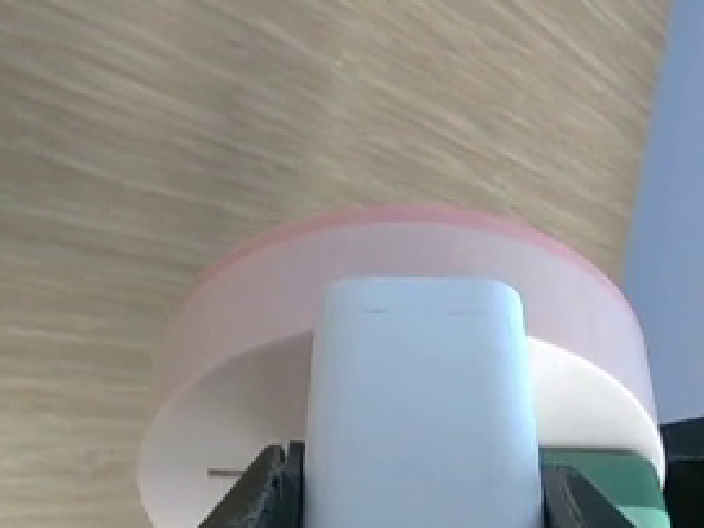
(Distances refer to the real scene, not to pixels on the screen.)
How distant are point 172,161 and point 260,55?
5.8 cm

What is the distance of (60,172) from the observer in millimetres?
326

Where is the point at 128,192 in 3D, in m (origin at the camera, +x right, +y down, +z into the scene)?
(-0.073, -0.023, 0.348)

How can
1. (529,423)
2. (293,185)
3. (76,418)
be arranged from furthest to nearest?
(293,185) → (76,418) → (529,423)

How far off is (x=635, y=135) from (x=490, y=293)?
0.56 metres

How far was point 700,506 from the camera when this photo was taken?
0.23 meters

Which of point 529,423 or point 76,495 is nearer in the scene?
point 529,423

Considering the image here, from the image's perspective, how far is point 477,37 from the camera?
0.50 m

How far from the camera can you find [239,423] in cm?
17.0

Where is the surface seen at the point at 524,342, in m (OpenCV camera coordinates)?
(0.025, 0.011, 0.144)

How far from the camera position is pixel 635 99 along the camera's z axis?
2.184 feet

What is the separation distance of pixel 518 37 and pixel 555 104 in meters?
0.06

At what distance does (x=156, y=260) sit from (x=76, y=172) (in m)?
0.04

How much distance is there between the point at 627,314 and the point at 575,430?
0.03 m

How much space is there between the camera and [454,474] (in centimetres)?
12.3

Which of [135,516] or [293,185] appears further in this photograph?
[293,185]

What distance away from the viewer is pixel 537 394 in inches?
6.46

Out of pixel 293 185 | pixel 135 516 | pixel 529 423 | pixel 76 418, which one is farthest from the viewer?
pixel 293 185

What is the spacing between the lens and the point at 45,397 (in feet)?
1.08

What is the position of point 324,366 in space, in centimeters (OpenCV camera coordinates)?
(-0.4, 1.4, 13.9)

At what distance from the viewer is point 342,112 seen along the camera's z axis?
43.1 cm

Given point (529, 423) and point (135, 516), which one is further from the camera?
point (135, 516)

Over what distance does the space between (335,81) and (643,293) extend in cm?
37.1
